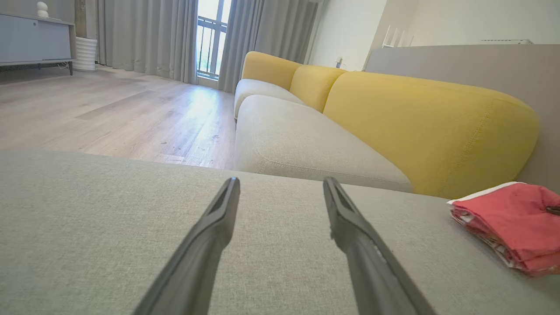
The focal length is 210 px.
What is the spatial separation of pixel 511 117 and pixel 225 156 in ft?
4.037

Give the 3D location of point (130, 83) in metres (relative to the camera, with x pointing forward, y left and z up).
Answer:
(2.391, 1.699, 0.957)

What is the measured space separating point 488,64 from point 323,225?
3.732 ft

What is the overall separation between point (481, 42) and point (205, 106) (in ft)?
7.287

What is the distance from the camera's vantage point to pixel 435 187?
0.697m

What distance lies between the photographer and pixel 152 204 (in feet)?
0.826

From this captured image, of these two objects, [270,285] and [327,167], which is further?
[327,167]

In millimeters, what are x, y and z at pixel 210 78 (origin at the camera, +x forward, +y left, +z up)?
(3415, 1105, 1415)

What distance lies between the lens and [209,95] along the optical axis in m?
2.845

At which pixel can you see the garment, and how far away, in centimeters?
(507, 218), 33.5 centimeters

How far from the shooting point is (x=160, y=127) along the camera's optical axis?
4.748ft

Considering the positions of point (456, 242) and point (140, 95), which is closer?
point (456, 242)

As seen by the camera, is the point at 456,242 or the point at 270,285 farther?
the point at 456,242

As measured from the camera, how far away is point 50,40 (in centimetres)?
174.1

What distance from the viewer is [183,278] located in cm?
5.9

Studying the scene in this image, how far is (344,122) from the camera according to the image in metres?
1.322

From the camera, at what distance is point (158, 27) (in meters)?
2.940

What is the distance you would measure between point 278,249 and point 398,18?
210.9cm
